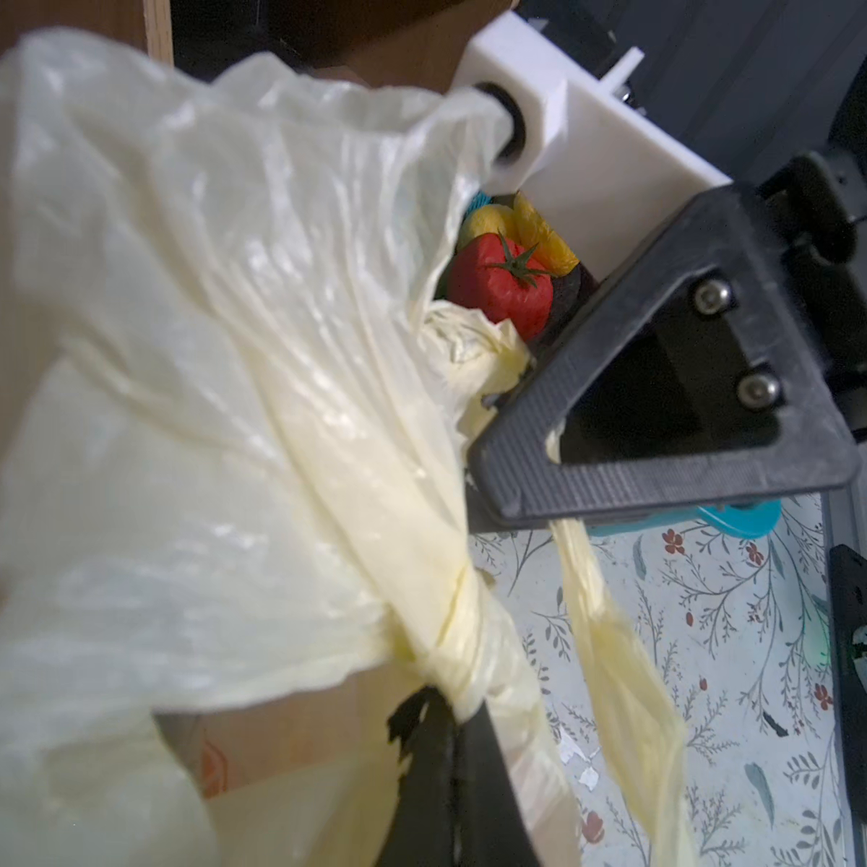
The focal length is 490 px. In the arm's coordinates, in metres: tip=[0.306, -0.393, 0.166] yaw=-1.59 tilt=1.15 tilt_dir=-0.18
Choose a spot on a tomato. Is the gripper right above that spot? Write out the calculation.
Tomato: pixel (498, 281)
Where the gripper would land: (449, 715)
Error right in the picture ~ 0.064 m
Error up in the picture ~ 0.260 m
Picture right, in the arm's axes = (cos(yaw), sin(yaw)) = (cos(-1.59), sin(-1.59)) = (-0.019, -1.000)
Picture up, in the arm's axes = (-sin(yaw), cos(yaw)) = (1.000, -0.019)
Move = error right * picture right + error up * picture up = 0.064 * (-0.019, -1.000) + 0.260 * (1.000, -0.019) = (0.259, -0.069) m
Target = tip + move = (0.306, -0.393) + (0.259, -0.069) = (0.565, -0.462) m
Length of the move = sqrt(0.259**2 + (-0.069)**2) = 0.268 m
Lined up (within 0.02 m)? 0.268 >= 0.02, so no
